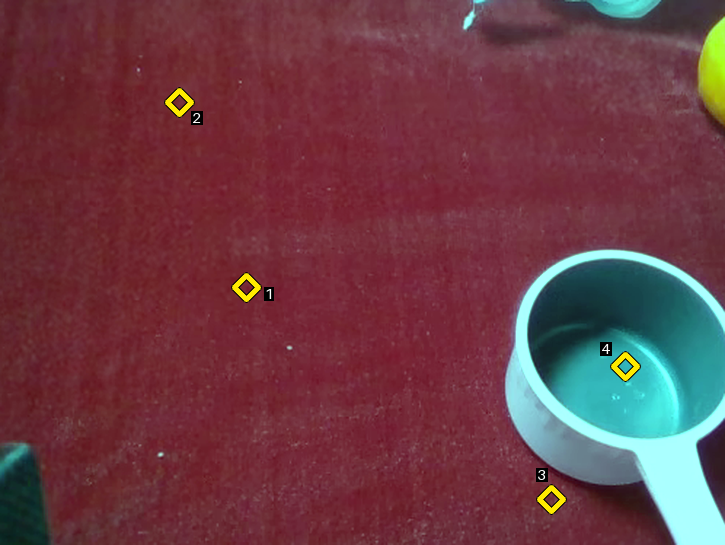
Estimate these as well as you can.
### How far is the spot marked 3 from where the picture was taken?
about 0.371 metres

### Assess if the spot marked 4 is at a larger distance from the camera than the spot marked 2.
no

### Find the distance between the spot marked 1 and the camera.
about 0.423 metres

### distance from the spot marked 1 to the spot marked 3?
about 0.168 metres

